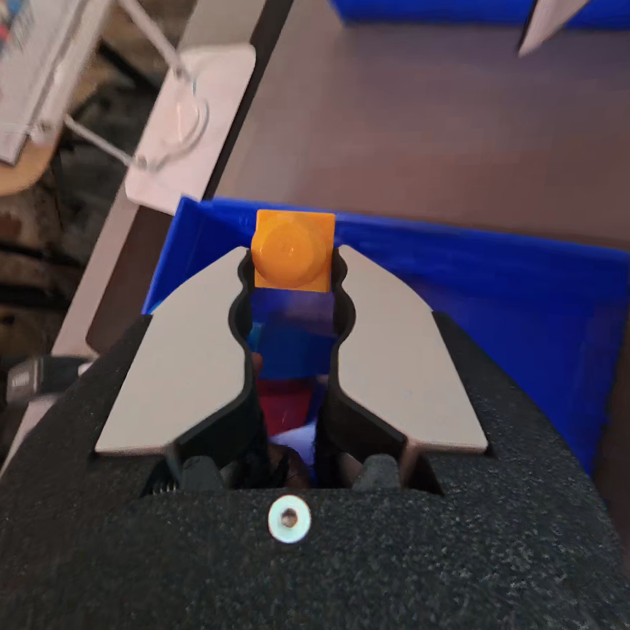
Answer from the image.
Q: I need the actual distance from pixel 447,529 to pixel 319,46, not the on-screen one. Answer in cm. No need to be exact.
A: around 44 centimeters
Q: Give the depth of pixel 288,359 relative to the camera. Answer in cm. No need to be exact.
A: around 24 centimeters
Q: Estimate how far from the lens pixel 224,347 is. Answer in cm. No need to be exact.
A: around 8 centimeters
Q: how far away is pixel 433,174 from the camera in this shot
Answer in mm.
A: around 288 millimeters
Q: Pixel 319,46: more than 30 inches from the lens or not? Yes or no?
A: no
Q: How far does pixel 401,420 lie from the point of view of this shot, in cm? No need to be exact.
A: around 7 centimeters
